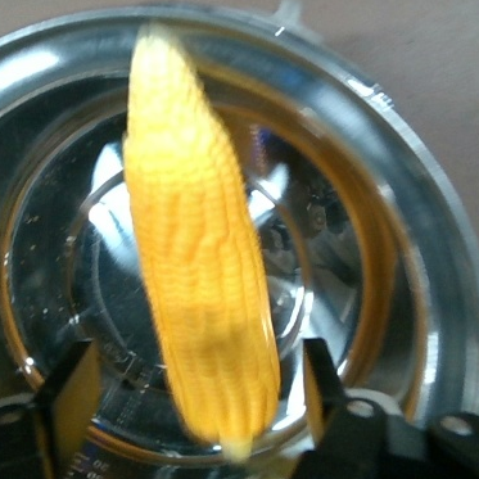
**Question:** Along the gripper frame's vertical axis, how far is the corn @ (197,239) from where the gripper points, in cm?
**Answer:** up: 4

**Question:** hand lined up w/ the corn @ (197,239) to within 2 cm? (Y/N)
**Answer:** N.

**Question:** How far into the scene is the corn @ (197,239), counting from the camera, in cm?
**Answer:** 18

